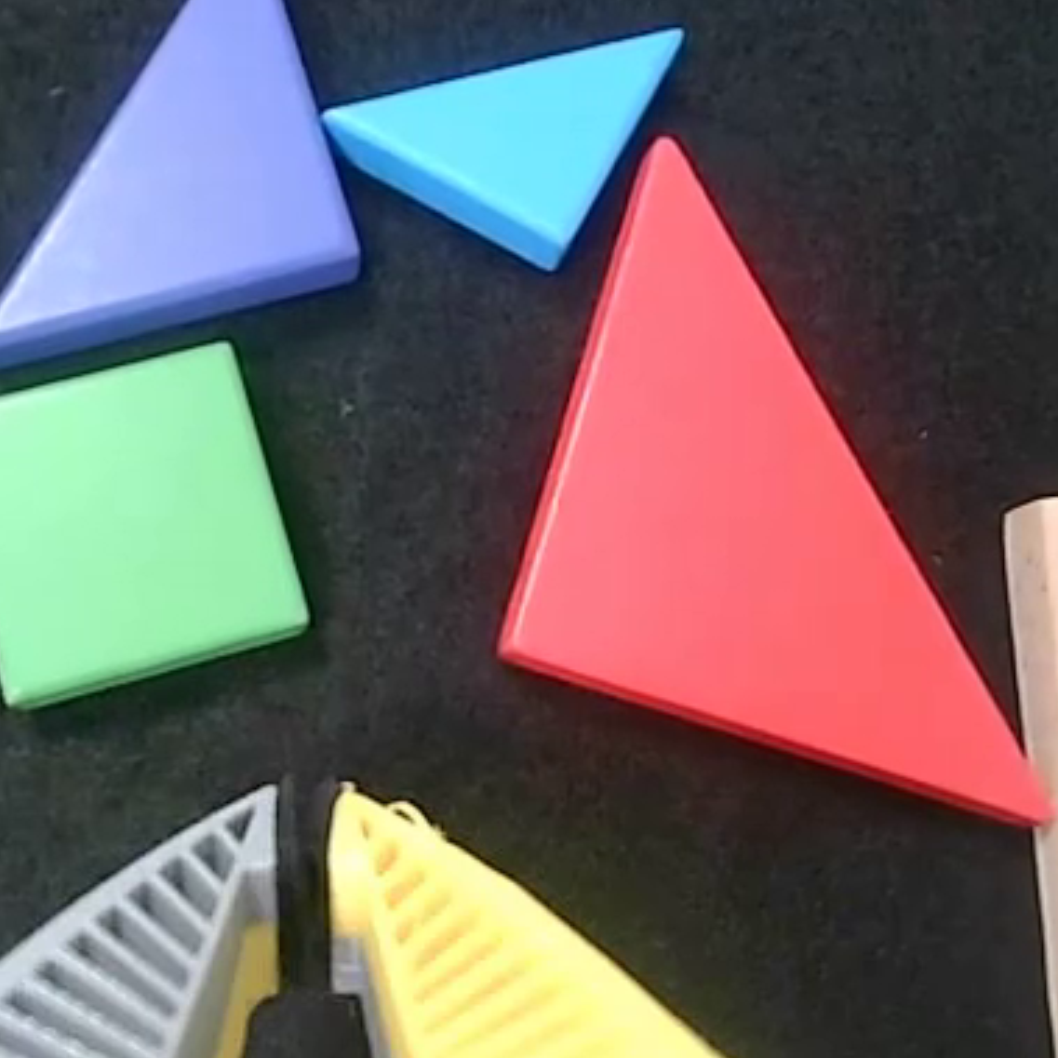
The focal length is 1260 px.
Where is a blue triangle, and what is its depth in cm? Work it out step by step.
Position in the image: (509, 135)
Edge pixels: (500, 67), (548, 268)
Span in pixels = √((548 - 500)² + (268 - 67)²) = 207 px
Real span ≈ 2.7 cm
Distance = focal length · real span / span in pixels = 1260 · 2.7 / 207 = 16.4 cm
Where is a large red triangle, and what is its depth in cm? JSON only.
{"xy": [741, 523], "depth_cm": 16.3}
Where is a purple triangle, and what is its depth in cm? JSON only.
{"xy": [188, 188], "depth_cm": 16.3}
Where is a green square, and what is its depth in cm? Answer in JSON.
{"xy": [118, 523], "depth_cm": 15.7}
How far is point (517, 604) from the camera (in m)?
0.16
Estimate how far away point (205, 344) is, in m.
0.17
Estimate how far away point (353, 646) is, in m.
0.17
